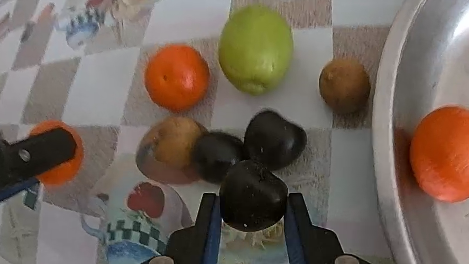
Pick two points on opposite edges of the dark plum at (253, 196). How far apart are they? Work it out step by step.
Actual size: about 2.6 cm
Endpoints: (238, 230), (266, 168)
Size in the image = sqrt((266 - 238)^2 + (230 - 168)^2) = 68 px
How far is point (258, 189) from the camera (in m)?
0.115
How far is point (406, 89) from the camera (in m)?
0.130
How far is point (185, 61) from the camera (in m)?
0.169
